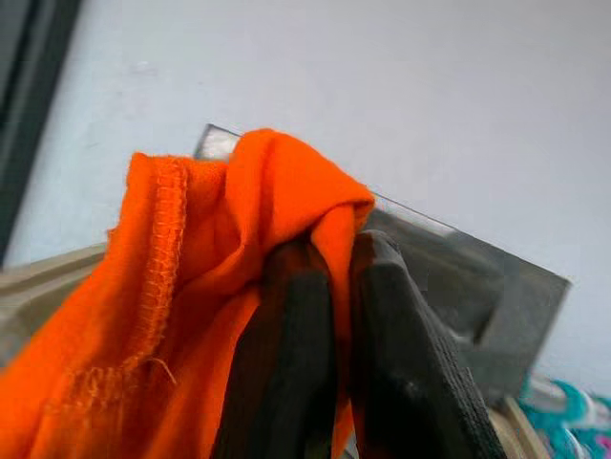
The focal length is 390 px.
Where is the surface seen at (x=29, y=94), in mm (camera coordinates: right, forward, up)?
(-422, 591, 198)

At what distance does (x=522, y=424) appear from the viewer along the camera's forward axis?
404 millimetres

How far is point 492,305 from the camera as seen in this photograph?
0.417 metres

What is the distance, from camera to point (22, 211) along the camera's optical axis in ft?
2.159

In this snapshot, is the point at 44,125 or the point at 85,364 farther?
the point at 44,125

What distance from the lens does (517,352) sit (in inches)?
16.32

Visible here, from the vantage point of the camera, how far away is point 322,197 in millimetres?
83

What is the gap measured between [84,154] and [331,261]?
2.190 feet

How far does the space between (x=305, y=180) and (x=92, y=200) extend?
25.49 inches

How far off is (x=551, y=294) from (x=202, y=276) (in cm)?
43.0

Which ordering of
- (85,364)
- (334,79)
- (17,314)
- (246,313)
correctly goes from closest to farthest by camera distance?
(85,364) < (246,313) < (17,314) < (334,79)

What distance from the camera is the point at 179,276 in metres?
0.081

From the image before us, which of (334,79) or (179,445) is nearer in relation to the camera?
(179,445)

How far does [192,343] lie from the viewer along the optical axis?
0.081 metres

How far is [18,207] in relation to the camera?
65.5 cm

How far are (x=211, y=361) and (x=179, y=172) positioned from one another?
0.133 feet

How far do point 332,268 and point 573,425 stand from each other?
1.845 feet

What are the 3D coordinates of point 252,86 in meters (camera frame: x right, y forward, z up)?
(-0.078, 0.569, 0.202)

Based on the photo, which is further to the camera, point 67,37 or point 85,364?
point 67,37

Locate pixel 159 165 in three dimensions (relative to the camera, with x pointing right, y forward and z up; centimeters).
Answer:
(-3.1, 8.3, 1.2)

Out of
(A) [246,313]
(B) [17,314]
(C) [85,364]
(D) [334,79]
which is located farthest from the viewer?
(D) [334,79]

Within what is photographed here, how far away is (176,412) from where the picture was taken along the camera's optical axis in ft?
0.240

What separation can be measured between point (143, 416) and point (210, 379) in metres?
0.014
